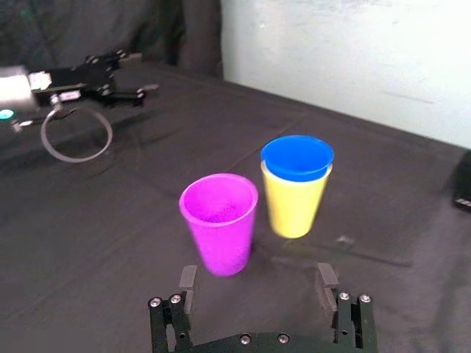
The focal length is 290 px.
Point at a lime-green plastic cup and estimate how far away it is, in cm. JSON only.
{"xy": [293, 205], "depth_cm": 27.0}
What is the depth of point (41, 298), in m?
0.268
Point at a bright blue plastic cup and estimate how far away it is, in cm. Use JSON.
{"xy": [297, 159], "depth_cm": 30.3}
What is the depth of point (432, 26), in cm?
58.9
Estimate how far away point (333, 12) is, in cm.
71.1
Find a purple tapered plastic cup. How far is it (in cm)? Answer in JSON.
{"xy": [220, 224], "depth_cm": 21.9}
